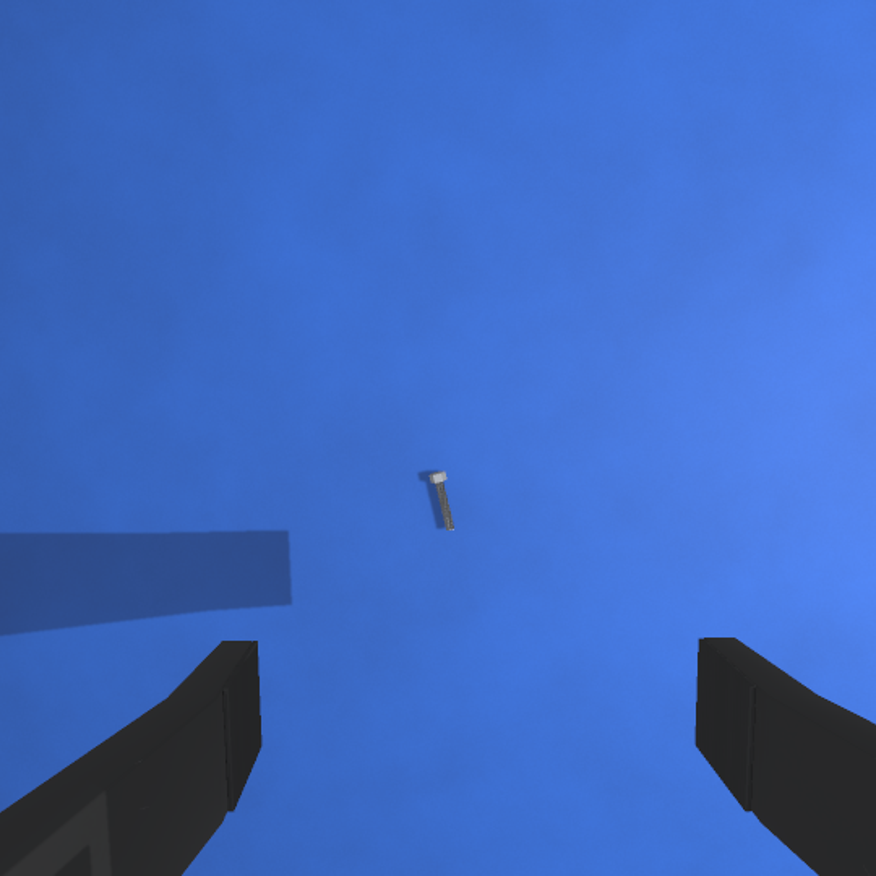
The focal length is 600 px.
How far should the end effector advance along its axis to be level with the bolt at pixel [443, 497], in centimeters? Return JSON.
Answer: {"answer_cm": 8.7}
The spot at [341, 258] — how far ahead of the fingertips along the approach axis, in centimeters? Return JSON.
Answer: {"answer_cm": 9.2}
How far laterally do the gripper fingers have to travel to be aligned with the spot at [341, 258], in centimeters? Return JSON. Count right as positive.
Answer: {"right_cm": -3.6}
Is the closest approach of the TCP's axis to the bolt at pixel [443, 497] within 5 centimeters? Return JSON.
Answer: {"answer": true}
